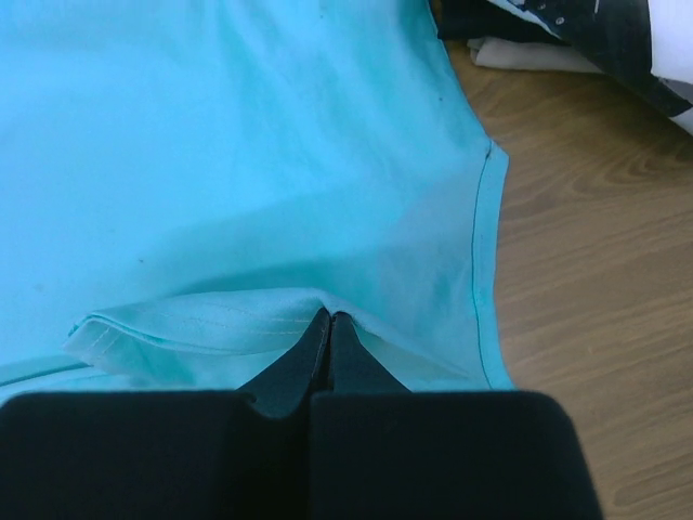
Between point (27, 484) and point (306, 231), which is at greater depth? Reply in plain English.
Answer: That's point (306, 231).
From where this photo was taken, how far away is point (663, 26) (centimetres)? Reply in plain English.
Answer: It's roughly 17.6 centimeters from the lens.
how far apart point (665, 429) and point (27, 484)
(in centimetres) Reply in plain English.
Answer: Roughly 36.5 centimeters in a straight line.
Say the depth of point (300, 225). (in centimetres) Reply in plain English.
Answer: Around 26.1 centimeters.
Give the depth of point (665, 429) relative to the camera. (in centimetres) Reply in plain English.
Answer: Its depth is about 28.8 centimeters.
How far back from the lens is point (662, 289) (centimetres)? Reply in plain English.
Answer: Looks like 28.2 centimeters.
